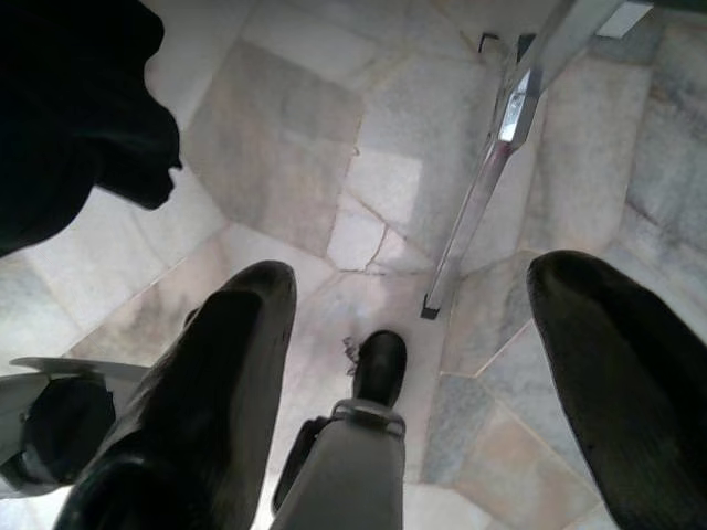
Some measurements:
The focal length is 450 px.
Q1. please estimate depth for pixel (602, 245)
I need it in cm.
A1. 63.6 cm

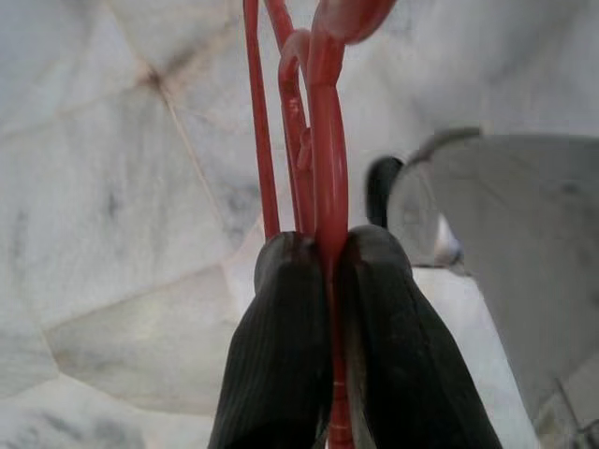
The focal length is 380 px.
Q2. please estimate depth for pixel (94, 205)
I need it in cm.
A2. 70.7 cm

